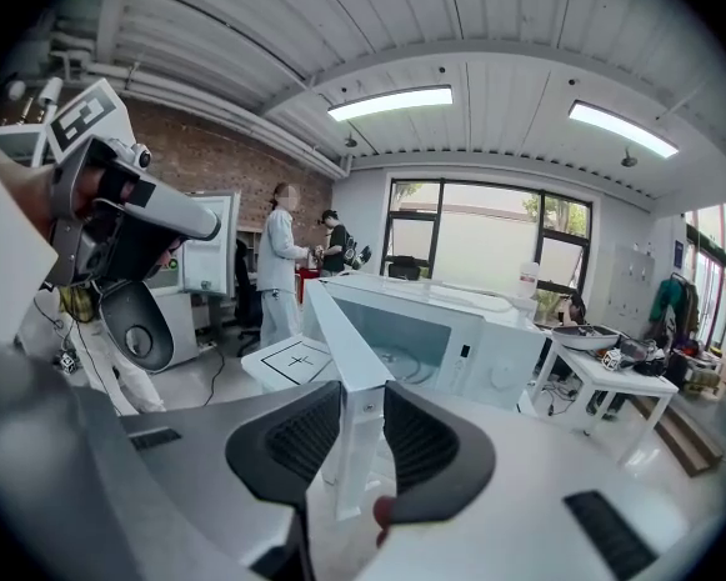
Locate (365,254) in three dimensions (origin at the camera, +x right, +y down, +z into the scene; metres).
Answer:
(0.034, -0.497, 2.553)

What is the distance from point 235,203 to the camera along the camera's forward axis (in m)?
1.197

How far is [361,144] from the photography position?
8.665 feet

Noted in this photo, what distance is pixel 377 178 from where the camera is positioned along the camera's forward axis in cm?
313.8

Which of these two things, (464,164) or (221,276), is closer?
(221,276)

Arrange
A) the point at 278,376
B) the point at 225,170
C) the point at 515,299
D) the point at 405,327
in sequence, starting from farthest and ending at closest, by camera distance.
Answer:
the point at 515,299 > the point at 225,170 > the point at 405,327 > the point at 278,376

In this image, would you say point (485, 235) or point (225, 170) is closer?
point (225, 170)

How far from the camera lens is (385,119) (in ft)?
6.350

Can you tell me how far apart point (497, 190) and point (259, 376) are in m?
3.709

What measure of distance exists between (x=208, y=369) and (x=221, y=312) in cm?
73.0

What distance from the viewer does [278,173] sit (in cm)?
241.2

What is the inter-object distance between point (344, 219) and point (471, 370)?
12.089 ft

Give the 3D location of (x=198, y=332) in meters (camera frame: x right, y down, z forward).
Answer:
(-2.010, 0.515, 1.854)

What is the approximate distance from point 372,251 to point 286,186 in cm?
228.2

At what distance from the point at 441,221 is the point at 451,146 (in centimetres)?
121.3

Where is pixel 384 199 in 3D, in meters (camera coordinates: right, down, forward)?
(0.374, -1.628, 3.161)

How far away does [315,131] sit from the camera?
2328mm

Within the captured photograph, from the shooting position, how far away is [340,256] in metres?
2.443

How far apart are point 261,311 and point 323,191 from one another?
2.676m

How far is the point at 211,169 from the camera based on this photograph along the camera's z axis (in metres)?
1.608

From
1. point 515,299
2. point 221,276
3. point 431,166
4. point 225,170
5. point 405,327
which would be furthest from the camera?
point 431,166

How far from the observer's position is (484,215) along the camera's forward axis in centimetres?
265.6
